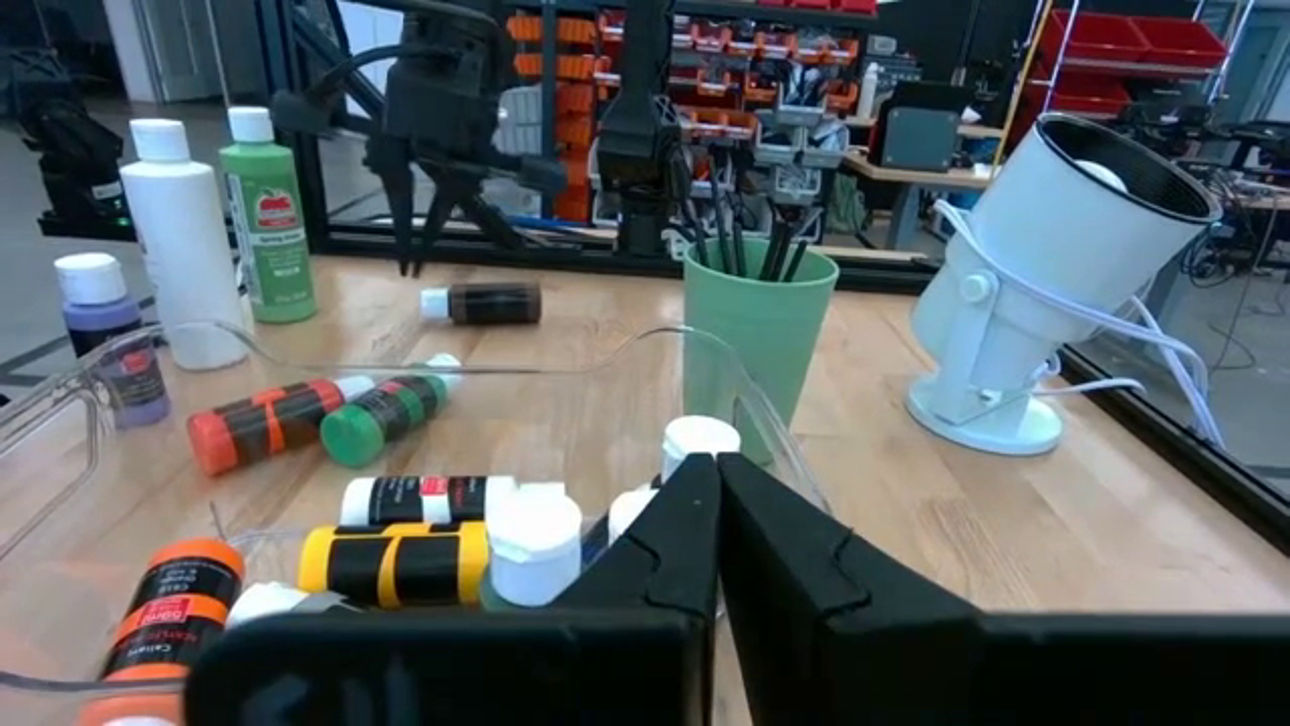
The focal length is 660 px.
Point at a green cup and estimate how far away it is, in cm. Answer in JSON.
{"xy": [762, 315], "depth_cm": 33.5}
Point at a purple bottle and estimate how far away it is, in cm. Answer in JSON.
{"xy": [101, 309], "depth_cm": 35.6}
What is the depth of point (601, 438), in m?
0.408
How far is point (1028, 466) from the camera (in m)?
0.409
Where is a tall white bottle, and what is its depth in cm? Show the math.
Location: (172, 190)
Edge pixels: (152, 119), (218, 366)
Apparent size = √((218 − 152)² + (366 − 119)²) = 256 px
Real size ≈ 16.2 cm
Depth = focal length × real size ÷ apparent size = 660 × 16.2 ÷ 256 = 41.8 cm
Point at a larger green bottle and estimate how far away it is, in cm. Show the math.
Location: (256, 162)
Edge pixels: (247, 106), (285, 321)
Apparent size = √((285 − 247)² + (321 − 106)²) = 218 px
Real size ≈ 16.1 cm
Depth = focal length × real size ÷ apparent size = 660 × 16.1 ÷ 218 = 48.7 cm
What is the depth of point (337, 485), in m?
0.351
